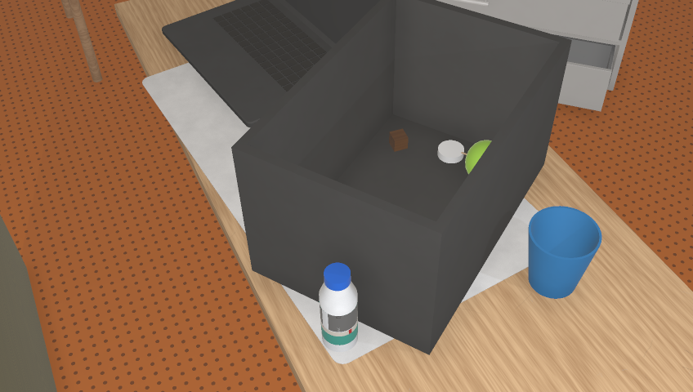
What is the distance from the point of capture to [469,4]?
2204 millimetres

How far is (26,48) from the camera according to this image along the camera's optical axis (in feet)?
8.06

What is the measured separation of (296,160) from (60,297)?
100.8 centimetres

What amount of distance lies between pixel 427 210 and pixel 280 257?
239 mm

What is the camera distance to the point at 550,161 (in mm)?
1170

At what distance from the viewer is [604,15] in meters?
2.09

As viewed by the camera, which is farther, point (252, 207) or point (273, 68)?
point (273, 68)

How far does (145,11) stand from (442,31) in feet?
2.13

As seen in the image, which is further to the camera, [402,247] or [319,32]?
[319,32]

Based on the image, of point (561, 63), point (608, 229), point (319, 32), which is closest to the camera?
point (561, 63)

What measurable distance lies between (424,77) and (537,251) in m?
0.35

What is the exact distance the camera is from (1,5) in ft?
8.64

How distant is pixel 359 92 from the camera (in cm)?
110.1

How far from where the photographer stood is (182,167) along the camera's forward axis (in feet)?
6.78

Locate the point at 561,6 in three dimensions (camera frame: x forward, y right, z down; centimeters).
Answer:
(211.5, 57.9, -50.9)

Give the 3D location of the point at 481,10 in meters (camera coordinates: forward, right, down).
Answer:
(2.204, 0.379, -0.521)

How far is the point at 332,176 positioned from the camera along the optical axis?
112.5cm

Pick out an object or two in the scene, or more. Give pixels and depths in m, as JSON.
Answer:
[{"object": "cap", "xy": [450, 151], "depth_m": 1.166}, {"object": "laptop", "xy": [261, 46], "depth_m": 1.365}]
